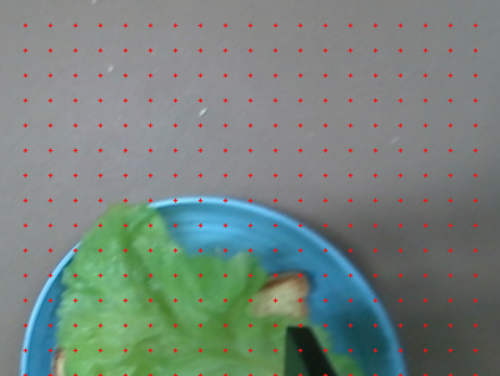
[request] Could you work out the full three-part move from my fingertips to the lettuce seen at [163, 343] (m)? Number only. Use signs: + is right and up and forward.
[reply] 0.004, -0.043, 0.080
